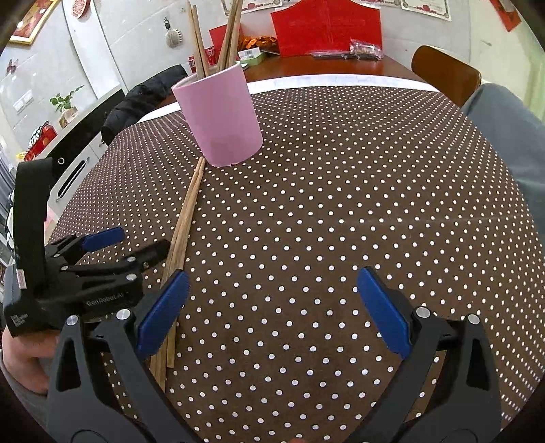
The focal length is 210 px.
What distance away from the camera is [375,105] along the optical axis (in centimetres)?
27.6

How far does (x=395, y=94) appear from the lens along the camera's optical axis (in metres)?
0.30

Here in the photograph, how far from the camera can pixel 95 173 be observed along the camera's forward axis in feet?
1.16

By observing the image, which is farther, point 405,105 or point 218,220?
point 405,105

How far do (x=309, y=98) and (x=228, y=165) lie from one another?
19.5 cm

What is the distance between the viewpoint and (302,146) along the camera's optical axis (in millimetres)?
235

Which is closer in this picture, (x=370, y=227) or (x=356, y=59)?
(x=370, y=227)

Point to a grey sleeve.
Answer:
[507,136]

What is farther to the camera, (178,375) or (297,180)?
(297,180)

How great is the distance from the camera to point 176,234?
0.609ft

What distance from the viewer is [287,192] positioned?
193 mm

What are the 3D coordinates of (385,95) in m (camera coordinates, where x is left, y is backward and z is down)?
(-0.199, -0.295, -0.203)

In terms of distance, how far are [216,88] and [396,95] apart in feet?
1.04

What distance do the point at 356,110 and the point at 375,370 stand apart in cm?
31.0

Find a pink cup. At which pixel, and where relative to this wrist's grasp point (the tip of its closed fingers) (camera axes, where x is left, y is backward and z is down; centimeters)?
[221,117], offset (5.4, -6.7, -13.1)

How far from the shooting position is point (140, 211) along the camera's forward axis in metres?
0.23

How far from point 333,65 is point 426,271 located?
58.2 centimetres

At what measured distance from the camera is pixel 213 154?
231 mm

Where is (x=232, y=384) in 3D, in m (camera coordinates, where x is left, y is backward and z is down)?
(0.027, -0.100, 0.113)
